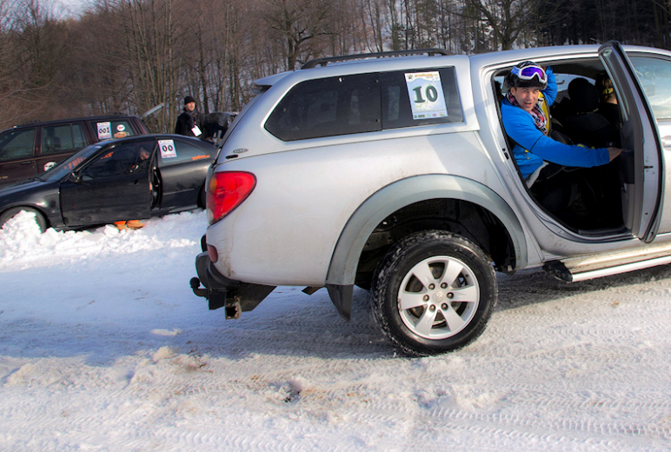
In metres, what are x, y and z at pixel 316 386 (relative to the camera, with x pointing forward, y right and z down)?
(3.08, -0.11, 0.96)

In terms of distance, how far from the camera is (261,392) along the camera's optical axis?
308cm

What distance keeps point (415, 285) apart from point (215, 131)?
10474 mm

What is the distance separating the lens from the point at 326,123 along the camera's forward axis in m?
3.13

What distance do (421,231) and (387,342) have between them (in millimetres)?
882

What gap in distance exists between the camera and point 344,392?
299 cm

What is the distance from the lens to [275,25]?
2900cm

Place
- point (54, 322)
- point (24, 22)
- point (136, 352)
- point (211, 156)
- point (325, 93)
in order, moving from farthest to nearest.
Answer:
point (24, 22), point (211, 156), point (54, 322), point (136, 352), point (325, 93)

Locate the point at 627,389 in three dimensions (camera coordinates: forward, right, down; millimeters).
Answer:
(2746, 1563, 876)

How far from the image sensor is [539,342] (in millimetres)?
3365

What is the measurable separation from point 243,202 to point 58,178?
6.07 metres

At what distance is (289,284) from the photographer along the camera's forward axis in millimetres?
3189

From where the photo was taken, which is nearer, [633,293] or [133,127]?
[633,293]

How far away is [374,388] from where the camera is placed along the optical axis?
2978 millimetres

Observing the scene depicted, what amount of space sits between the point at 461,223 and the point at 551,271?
2.27ft

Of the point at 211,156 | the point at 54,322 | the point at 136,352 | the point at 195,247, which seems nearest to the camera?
the point at 136,352

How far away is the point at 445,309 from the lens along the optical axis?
323 centimetres

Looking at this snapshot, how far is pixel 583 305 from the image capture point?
12.7 feet

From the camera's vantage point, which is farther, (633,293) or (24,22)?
(24,22)

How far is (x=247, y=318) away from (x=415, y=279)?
171cm

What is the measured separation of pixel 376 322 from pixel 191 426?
1.22 metres

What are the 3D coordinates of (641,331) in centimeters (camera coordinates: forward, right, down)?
(338, 201, 69)
